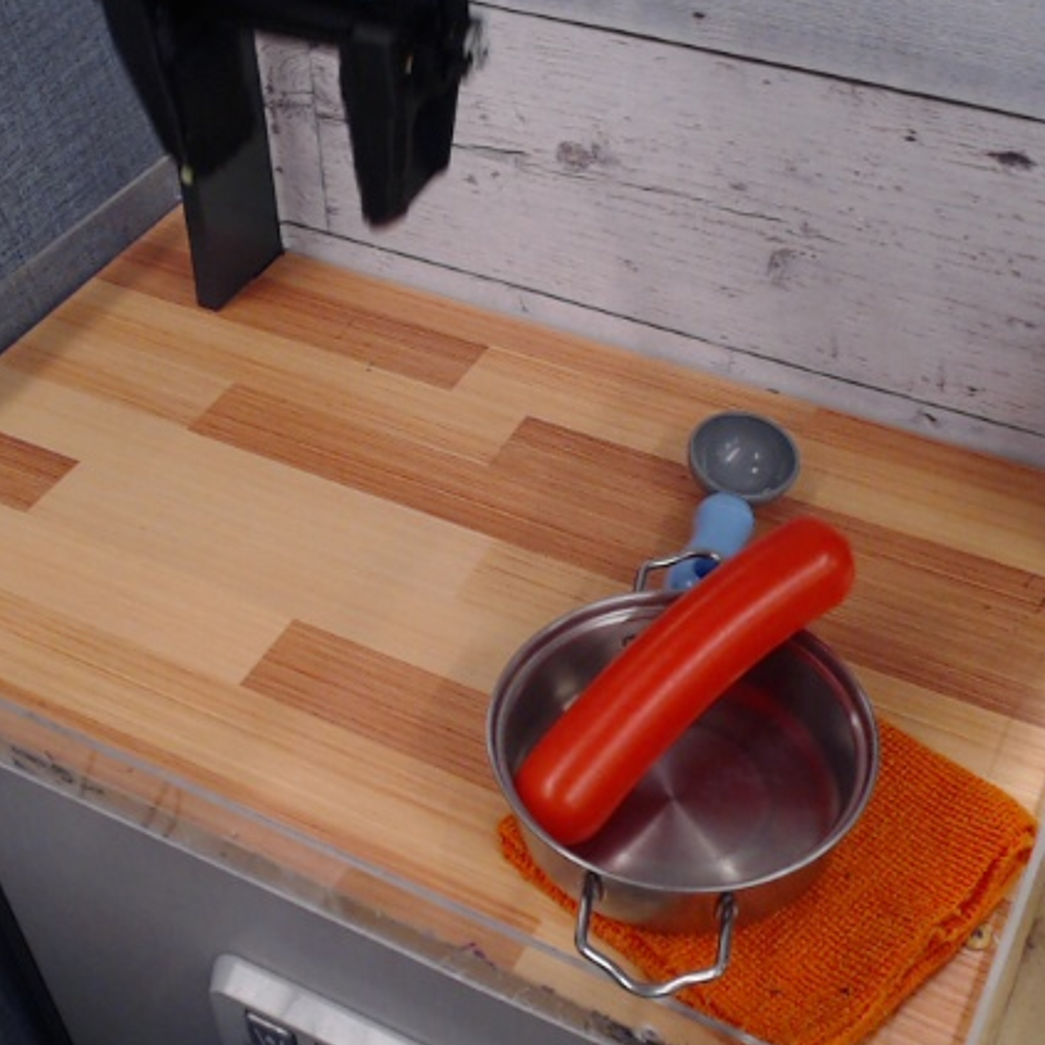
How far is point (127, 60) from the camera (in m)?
0.35
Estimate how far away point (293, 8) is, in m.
0.33
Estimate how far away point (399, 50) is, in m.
0.31
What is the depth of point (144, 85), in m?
0.36
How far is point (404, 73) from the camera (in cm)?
31.9
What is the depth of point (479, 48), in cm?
32.3
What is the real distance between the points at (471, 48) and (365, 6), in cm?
2.6
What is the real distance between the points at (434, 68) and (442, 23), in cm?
1.0
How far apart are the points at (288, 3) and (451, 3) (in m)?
0.04
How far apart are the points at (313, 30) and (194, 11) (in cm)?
3.3
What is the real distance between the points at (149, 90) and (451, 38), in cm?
8.4
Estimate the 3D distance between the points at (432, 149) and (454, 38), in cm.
4.5
